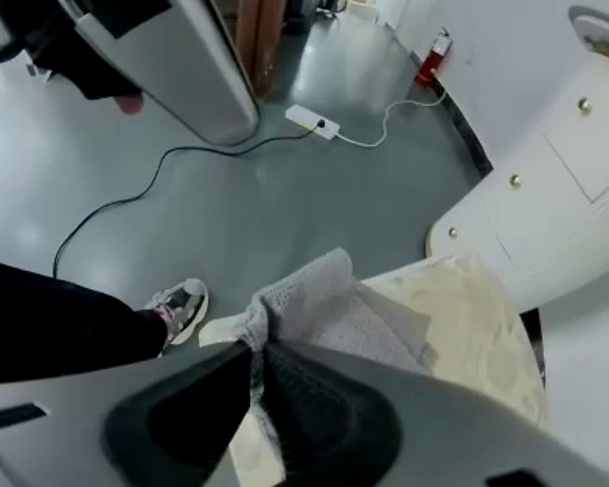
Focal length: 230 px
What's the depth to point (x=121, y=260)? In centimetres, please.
About 47.5cm from the camera.
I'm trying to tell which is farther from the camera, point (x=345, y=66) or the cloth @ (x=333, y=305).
Probably point (x=345, y=66).
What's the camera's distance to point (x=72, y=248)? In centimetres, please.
I'd estimate 43.4cm.
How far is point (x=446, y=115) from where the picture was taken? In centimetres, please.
The depth is 147.1cm.
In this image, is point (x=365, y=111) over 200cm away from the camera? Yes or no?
no
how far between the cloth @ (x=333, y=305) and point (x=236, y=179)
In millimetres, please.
Straight line: 649mm.
